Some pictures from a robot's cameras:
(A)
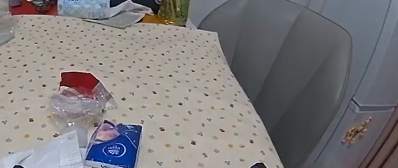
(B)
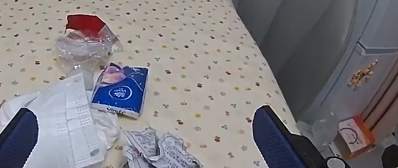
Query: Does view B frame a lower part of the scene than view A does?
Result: yes
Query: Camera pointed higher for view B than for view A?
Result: no
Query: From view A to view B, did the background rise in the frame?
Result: yes
